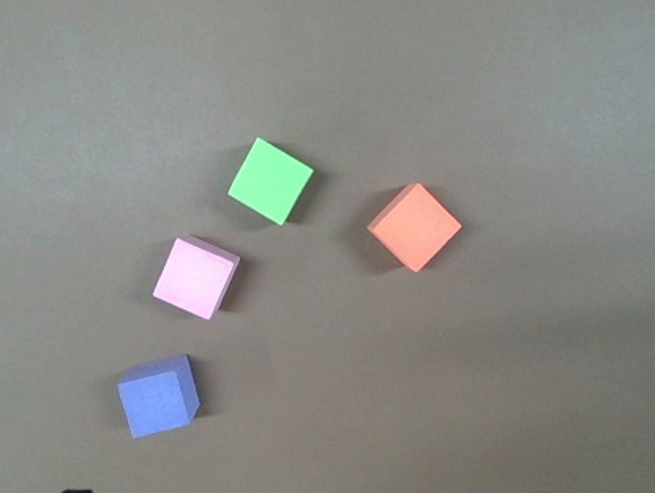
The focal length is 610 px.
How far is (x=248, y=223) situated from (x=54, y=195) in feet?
0.670

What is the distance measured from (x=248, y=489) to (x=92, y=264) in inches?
11.95

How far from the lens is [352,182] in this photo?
644 millimetres

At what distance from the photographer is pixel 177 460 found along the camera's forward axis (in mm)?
668

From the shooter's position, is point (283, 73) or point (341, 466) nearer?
point (283, 73)

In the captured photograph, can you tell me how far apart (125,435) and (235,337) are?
17.0cm

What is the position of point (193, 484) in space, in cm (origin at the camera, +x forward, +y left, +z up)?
(67.2, 15.2, -27.0)

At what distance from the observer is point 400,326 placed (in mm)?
661

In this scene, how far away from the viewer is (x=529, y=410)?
2.213ft

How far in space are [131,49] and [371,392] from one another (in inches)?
17.16

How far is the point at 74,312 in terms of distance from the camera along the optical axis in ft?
2.126

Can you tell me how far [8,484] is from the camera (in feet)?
2.180

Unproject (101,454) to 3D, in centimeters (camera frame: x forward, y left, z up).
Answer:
(66.5, 25.4, -23.4)

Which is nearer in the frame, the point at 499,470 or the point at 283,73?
the point at 283,73

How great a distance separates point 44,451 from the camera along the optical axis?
66.2 centimetres

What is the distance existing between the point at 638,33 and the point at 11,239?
0.679 metres

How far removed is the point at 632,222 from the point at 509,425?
25.7 centimetres

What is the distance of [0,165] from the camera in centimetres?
63.1

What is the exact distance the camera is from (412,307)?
0.659 meters

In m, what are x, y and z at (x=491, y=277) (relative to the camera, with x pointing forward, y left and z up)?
(0.658, -0.176, -0.034)
